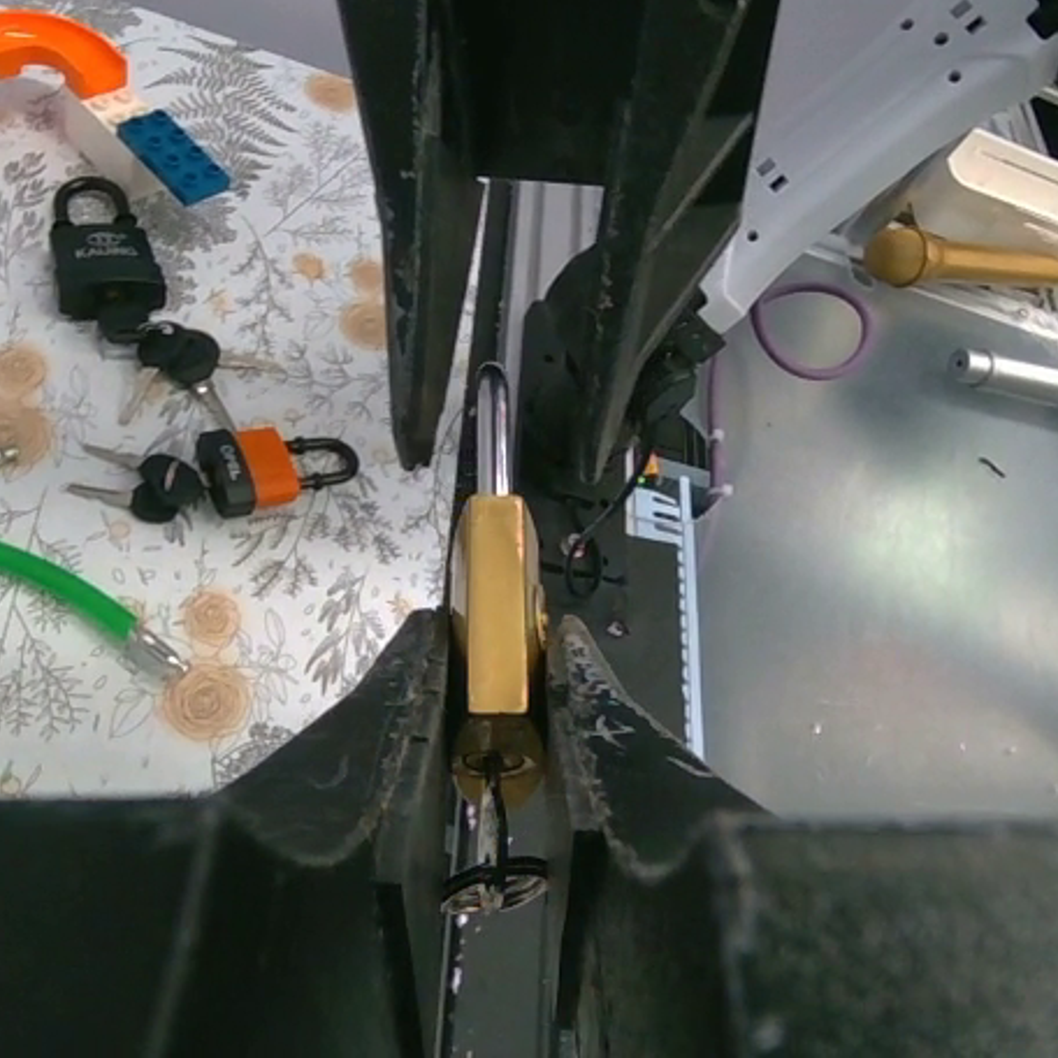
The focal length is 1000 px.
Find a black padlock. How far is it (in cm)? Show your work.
Location: (105, 270)
Endpoints: (57, 273), (147, 235)
Size in the image = √((147 - 57)² + (273 - 235)²) = 98 px
True size ≈ 5.5 cm
Distance from the camera = focal length · true size / size in the image = 1000 · 5.5 / 98 = 56.1 cm
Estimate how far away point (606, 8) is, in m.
0.179
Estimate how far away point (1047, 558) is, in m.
0.727
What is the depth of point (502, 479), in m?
0.146
